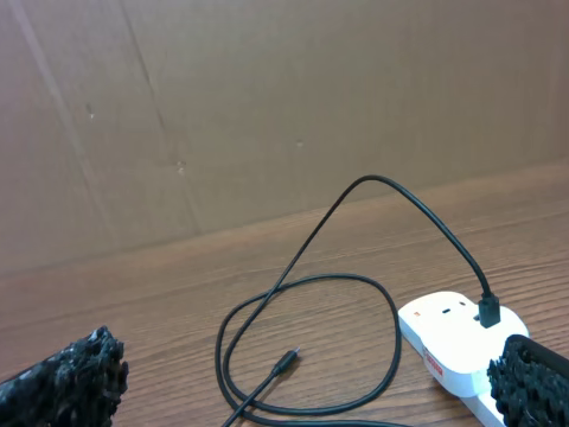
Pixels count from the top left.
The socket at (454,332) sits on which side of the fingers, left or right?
Right.
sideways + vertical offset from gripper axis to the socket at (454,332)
9.7 cm right; 11.8 cm down.
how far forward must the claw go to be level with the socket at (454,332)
13.8 cm.
